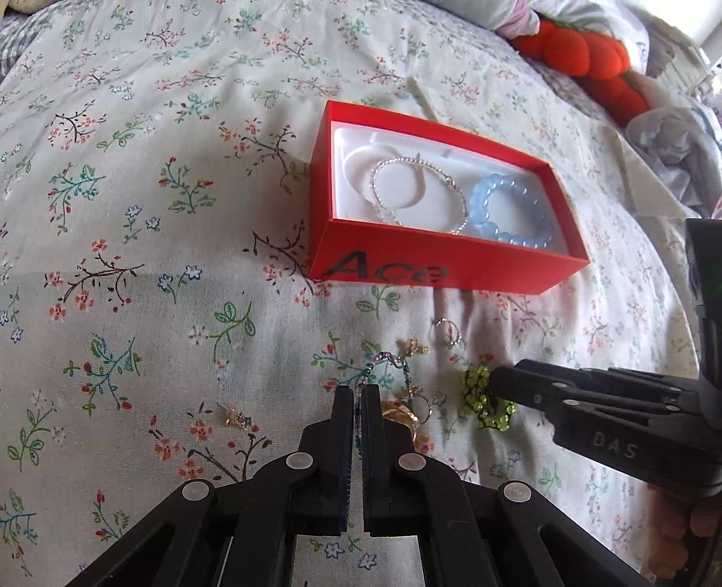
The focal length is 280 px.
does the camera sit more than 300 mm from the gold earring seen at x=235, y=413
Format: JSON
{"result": false}

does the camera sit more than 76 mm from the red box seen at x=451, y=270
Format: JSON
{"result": true}

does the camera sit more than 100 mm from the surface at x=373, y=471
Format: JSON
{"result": false}

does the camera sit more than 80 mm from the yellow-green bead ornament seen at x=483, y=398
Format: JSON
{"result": true}

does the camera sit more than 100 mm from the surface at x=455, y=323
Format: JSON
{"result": true}

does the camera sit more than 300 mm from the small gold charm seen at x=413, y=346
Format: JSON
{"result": false}

